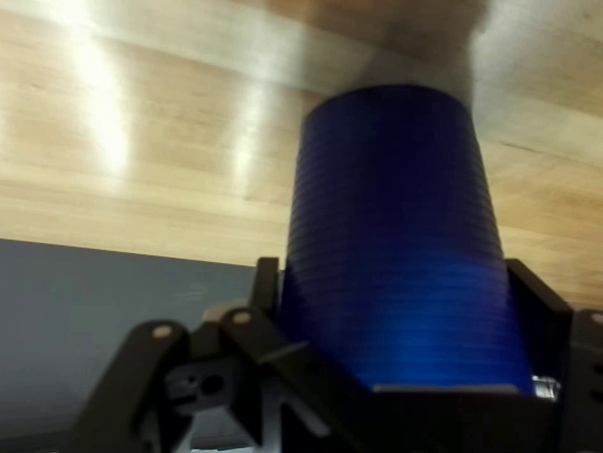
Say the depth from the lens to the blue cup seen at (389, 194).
approximately 126 mm
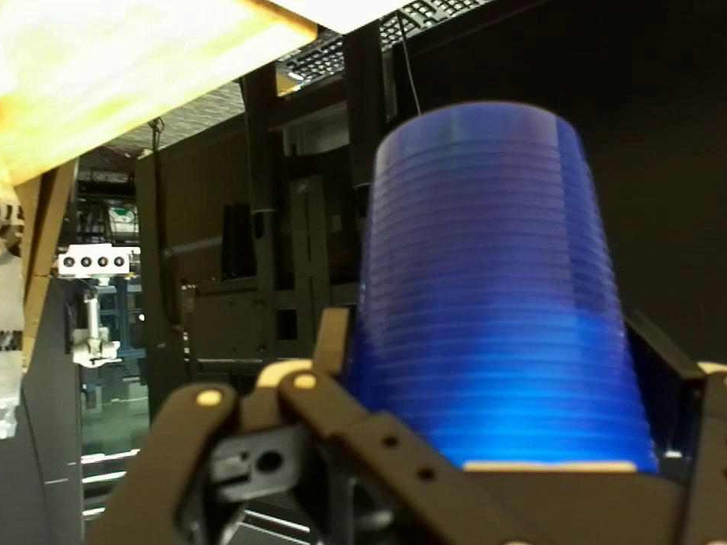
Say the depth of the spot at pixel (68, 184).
approximately 1118 mm
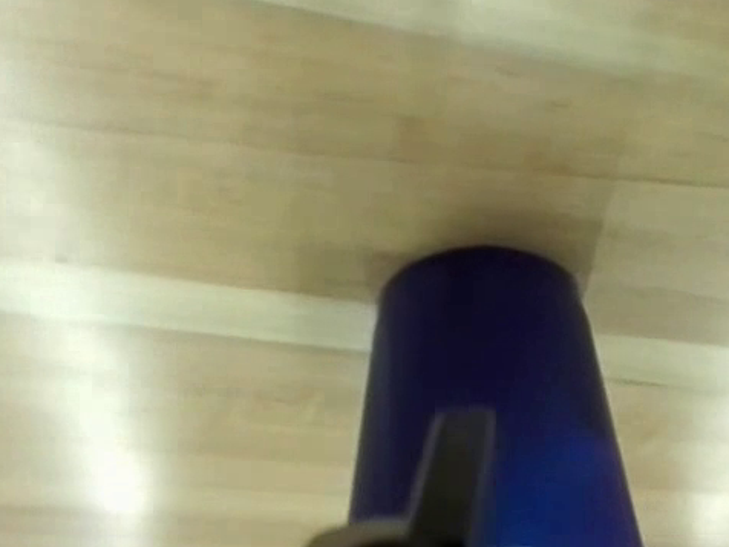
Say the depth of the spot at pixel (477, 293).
approximately 298 mm
